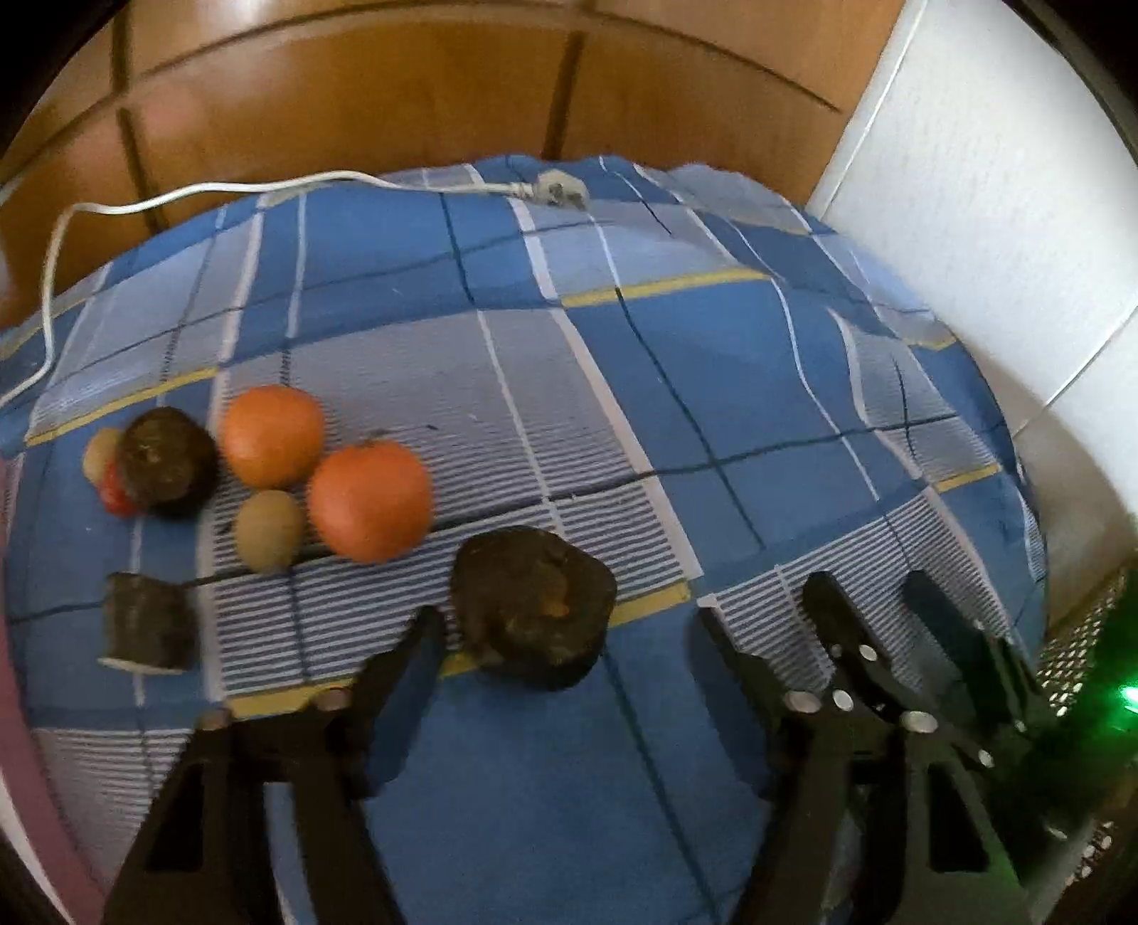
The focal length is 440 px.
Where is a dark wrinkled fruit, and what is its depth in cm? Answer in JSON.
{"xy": [531, 598], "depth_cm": 11.2}
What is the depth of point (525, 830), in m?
0.101
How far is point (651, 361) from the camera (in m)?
0.205
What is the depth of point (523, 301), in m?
0.210
